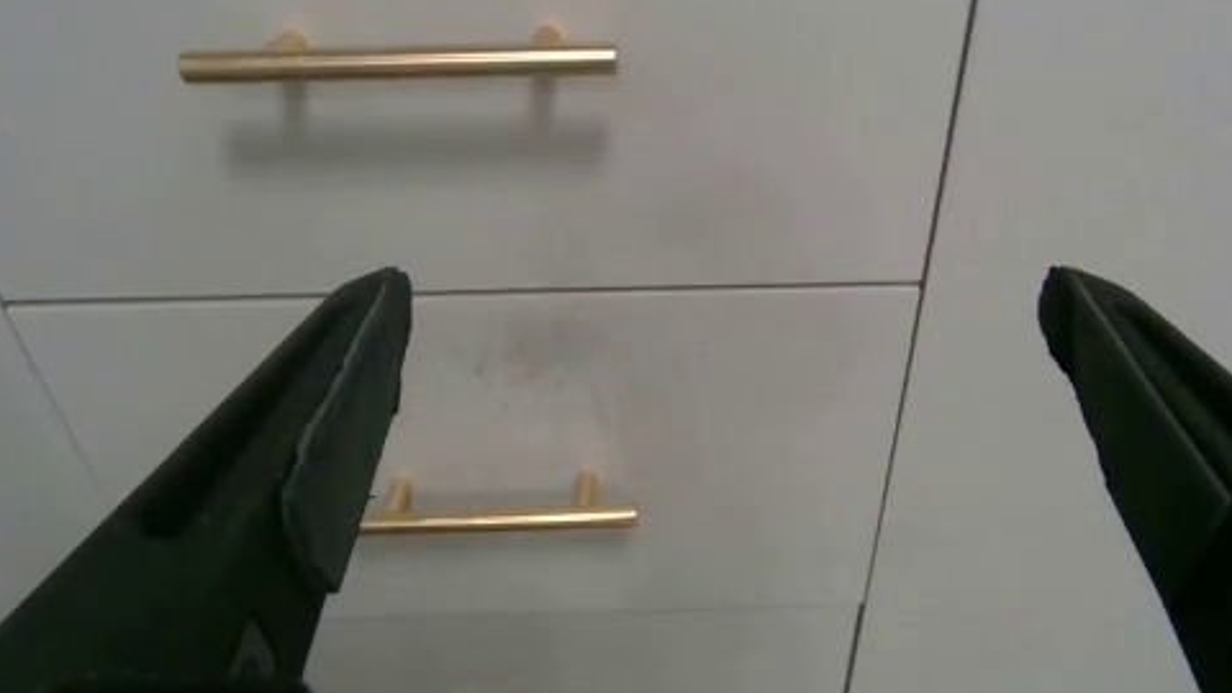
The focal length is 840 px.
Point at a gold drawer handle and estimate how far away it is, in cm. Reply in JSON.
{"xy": [288, 62], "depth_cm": 28.6}
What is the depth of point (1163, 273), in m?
0.382
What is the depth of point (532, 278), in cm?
36.5
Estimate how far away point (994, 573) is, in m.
0.508
